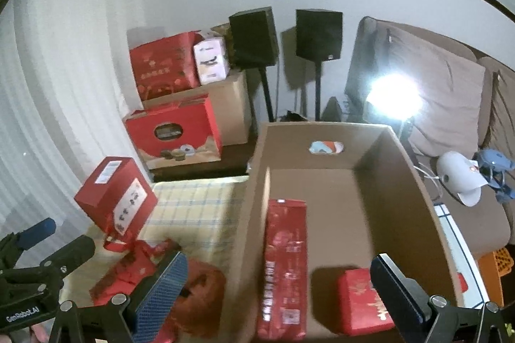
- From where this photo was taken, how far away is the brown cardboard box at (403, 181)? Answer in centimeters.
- 29.9 cm
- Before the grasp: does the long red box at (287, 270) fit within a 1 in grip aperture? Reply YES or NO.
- NO
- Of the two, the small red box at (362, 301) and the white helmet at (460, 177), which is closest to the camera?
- the small red box
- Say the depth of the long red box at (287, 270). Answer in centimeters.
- 26.1 cm
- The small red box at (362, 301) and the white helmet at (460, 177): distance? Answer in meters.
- 0.652 m
